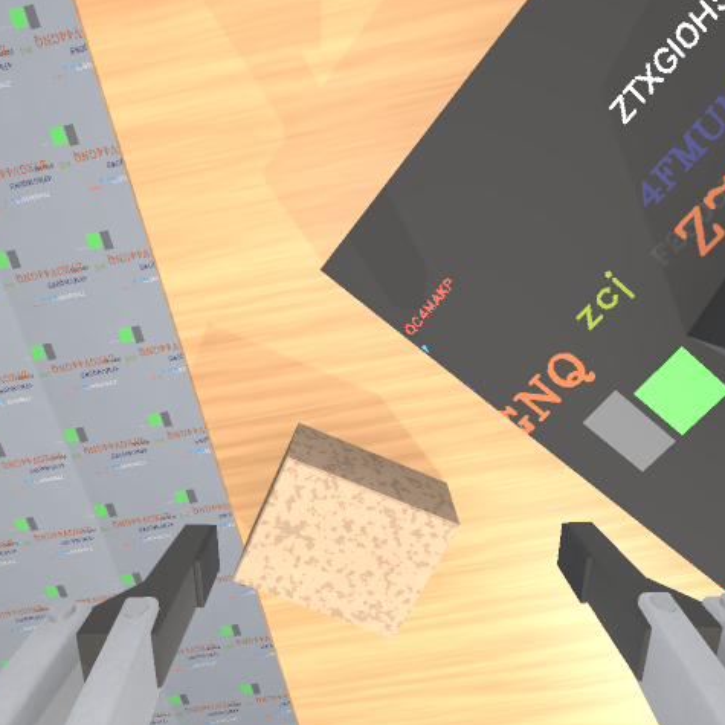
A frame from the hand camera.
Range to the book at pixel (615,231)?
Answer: roughly 14.3 centimetres
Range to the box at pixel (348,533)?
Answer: roughly 16.7 centimetres
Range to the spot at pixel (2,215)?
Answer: roughly 95.1 centimetres
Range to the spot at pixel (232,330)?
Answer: roughly 17.5 centimetres
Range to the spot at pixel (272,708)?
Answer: roughly 136.0 centimetres
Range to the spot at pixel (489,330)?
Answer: roughly 15.3 centimetres
